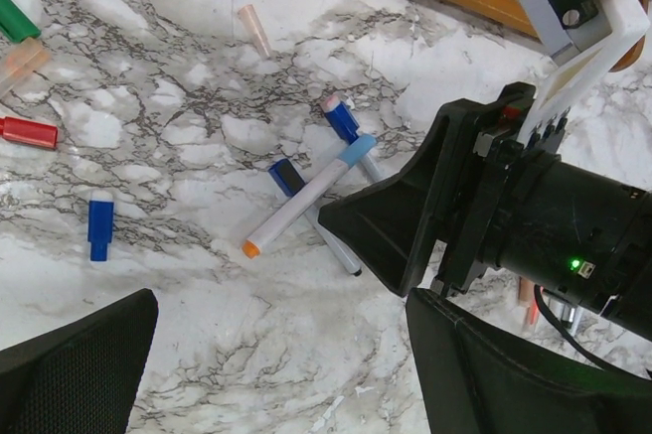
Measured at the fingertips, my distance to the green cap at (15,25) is 7.9 inches.
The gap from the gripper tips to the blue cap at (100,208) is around 5.7 inches.
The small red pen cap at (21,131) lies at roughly 8.6 inches from the camera.
